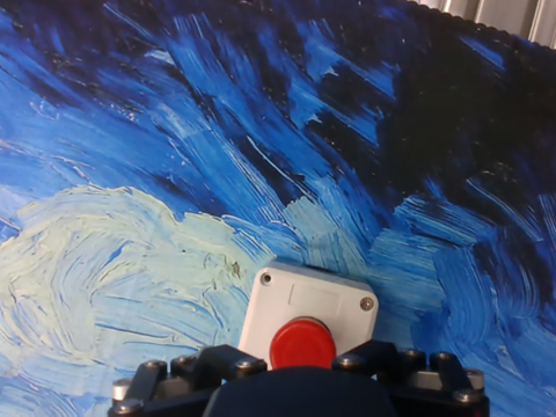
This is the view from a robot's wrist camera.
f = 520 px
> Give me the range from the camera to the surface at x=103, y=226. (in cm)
About 36.6 cm.
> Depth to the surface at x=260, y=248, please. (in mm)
About 358 mm.
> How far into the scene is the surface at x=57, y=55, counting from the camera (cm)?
About 36.8 cm.
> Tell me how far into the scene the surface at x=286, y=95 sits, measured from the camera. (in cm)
About 35.6 cm.
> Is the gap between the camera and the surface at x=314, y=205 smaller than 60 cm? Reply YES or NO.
YES.
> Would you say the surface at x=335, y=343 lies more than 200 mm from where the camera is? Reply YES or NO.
YES.
